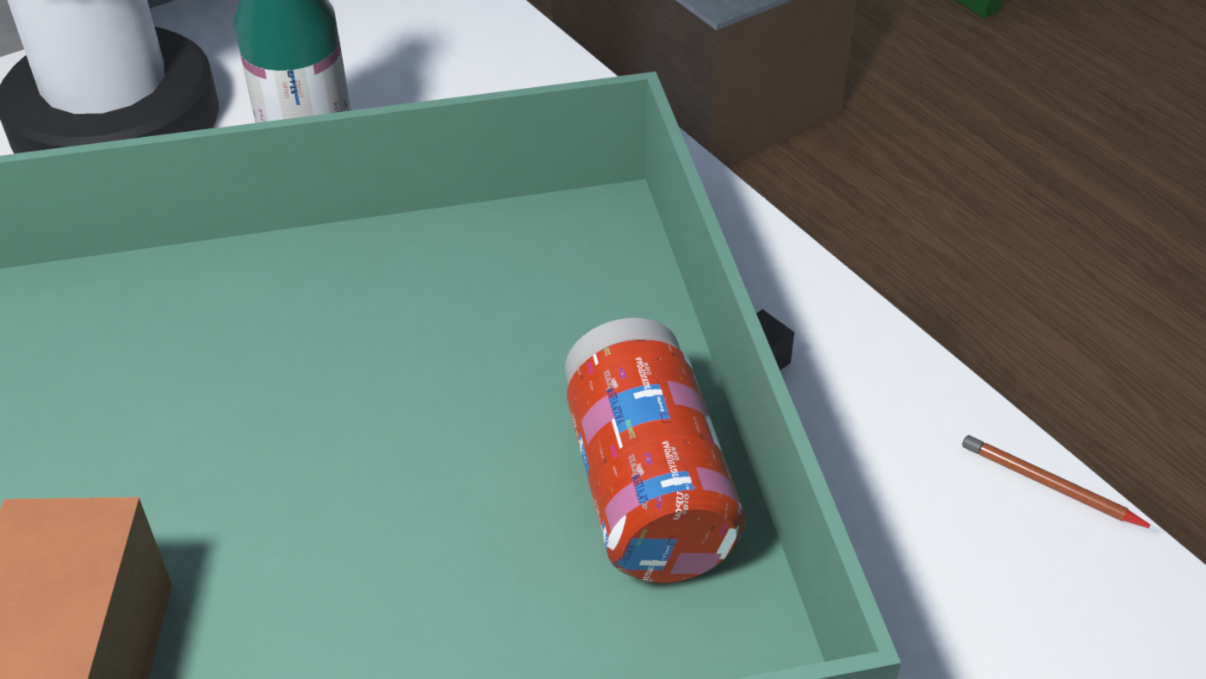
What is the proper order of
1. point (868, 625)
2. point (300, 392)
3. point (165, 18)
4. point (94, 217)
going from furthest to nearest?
point (165, 18), point (94, 217), point (300, 392), point (868, 625)

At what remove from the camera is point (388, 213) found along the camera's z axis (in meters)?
0.84

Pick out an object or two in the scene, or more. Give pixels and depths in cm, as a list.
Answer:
- jar [650,453]: 62.5 cm

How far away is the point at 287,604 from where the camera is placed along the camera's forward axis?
0.65 meters

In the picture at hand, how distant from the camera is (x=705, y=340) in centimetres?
76.2

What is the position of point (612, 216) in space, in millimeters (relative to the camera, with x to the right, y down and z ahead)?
(5, -72, 837)

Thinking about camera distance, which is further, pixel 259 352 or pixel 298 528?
pixel 259 352

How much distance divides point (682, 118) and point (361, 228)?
108.6 centimetres

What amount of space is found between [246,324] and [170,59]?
0.23 metres

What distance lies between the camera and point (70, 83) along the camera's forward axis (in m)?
0.84

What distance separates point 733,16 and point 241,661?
1265 mm

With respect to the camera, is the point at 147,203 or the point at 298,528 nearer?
the point at 298,528

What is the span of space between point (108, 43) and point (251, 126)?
0.12 m

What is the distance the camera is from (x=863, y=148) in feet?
6.26

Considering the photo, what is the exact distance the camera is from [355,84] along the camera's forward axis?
0.94m

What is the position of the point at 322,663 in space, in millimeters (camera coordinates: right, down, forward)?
(-123, 142, 623)

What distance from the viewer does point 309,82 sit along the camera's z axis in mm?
791

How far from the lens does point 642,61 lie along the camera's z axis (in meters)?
1.89
